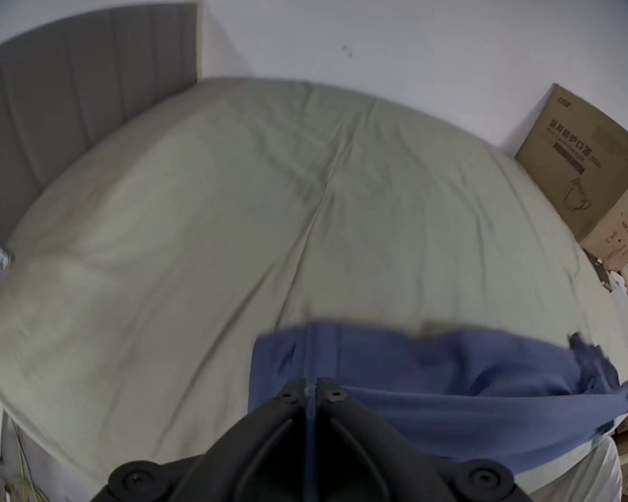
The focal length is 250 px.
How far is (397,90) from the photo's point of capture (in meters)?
0.848

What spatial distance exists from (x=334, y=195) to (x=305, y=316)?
0.189 metres

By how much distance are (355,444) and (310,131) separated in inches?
20.49

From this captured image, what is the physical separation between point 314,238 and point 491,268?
27.3 cm

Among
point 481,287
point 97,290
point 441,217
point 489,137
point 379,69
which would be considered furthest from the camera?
point 489,137

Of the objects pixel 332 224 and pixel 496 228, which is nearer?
pixel 332 224

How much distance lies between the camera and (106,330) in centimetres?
16.6

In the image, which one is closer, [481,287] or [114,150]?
[481,287]

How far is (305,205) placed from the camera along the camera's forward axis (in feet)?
1.032

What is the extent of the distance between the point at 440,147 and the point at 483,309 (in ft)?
1.688

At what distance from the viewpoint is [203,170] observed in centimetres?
33.9

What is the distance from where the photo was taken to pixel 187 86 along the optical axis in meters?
0.715

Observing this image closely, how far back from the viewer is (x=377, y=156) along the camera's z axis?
45.4 cm

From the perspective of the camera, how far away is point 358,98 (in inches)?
30.33

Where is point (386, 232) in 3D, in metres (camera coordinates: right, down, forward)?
(0.093, -0.025, 0.309)

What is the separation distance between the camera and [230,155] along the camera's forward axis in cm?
37.6

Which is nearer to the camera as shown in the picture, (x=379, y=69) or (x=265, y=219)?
(x=265, y=219)

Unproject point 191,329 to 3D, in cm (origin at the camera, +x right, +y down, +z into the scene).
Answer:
(-10.5, 6.5, 18.7)

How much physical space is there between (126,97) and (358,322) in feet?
2.481

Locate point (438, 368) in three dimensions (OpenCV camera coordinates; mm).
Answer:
(118, 107, 193)

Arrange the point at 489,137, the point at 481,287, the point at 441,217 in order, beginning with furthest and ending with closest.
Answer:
the point at 489,137 > the point at 441,217 > the point at 481,287

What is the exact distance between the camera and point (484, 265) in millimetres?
313

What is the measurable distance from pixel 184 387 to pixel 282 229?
0.192m
